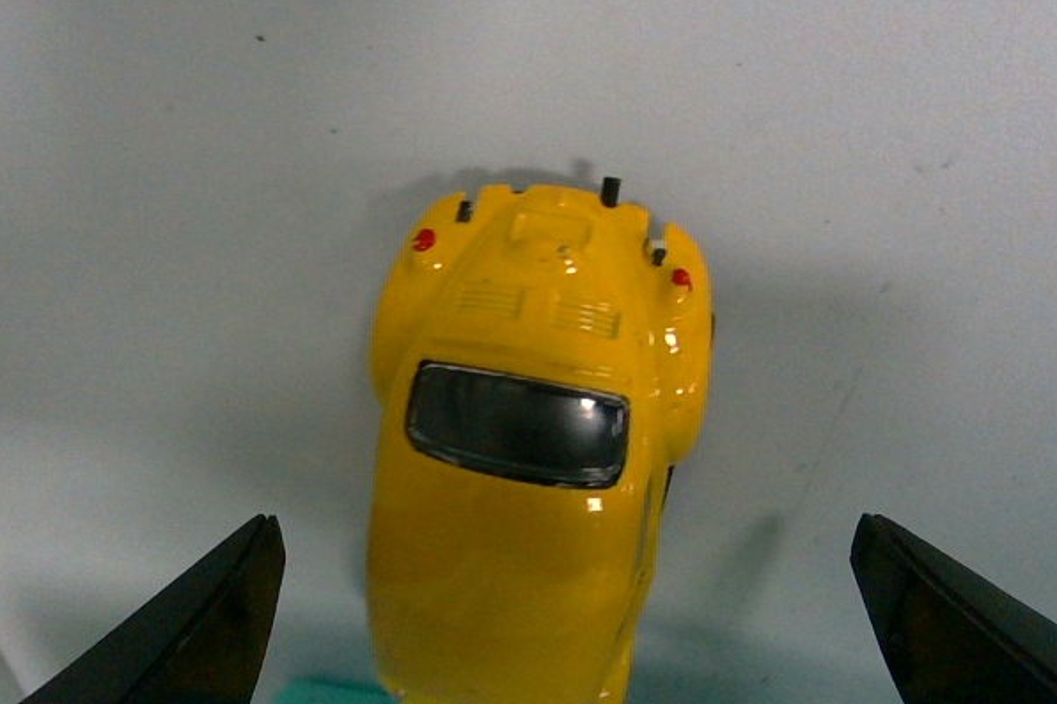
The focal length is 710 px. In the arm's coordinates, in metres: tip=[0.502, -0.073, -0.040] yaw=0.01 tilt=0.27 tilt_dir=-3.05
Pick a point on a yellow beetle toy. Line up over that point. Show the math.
Yellow beetle toy: pixel (531, 470)
Spot straight below the gripper: (554, 521)
Gap right in the picture ≈ -0.001 m
Gap up in the picture ≈ 0.023 m
Picture right, in the arm's axes = (cos(yaw), sin(yaw)) = (cos(0.01), sin(0.01)) = (1.000, 0.010)
Picture up, in the arm's axes = (-sin(yaw), cos(yaw)) = (-0.010, 1.000)
Move = gap right × picture right + gap up × picture up = -0.001 × (1.000, 0.010) + 0.023 × (-0.010, 1.000) = (-0.001, 0.023) m
Goal = tip + move = (0.502, -0.073) + (-0.001, 0.023) = (0.501, -0.050) m
Length of the move = √((-0.001)² + 0.023²) = 0.023 m
Lined up already (within 0.02 m)? 0.023 ≥ 0.02, so no
